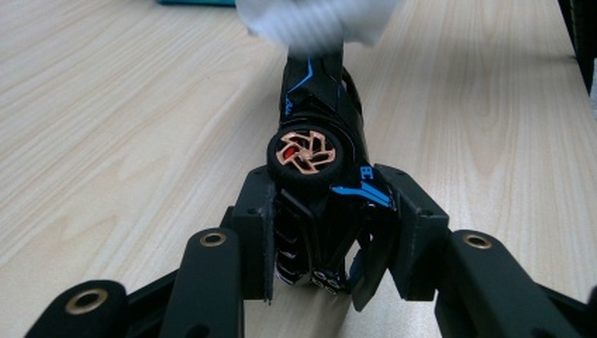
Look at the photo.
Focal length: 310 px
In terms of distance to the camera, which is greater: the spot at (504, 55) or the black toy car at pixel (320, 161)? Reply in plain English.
The spot at (504, 55) is the farther one.

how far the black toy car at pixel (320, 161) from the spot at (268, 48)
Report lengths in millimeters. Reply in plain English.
Roughly 184 millimetres.

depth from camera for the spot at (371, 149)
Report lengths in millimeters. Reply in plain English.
176 millimetres from the camera.

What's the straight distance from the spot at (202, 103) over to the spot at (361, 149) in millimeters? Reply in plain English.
Best guess: 138 millimetres.

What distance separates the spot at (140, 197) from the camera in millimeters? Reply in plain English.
Around 154 millimetres.

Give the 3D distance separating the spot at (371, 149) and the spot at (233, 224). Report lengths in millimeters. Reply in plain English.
My estimate is 123 millimetres.

